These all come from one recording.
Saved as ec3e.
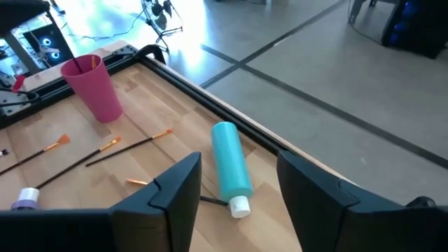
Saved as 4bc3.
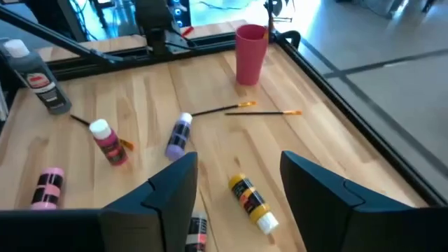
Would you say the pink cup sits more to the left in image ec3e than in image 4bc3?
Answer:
yes
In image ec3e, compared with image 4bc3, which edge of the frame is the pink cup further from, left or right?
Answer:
right
